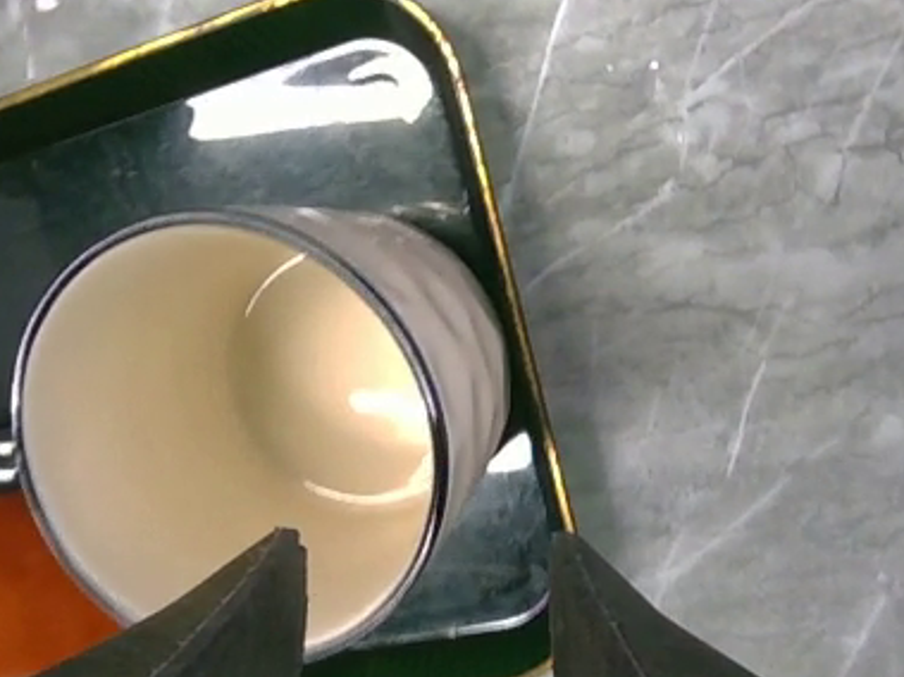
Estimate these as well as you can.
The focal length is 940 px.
- Before grasping the cream cup, does the gripper need to go left?
1) No 2) Yes
- 2) Yes
- How far does the hand have to reach forward to get level with the cream cup?
1) 15.9 centimeters 2) 8.8 centimeters 3) 52.0 centimeters 4) 28.8 centimeters
- 2) 8.8 centimeters
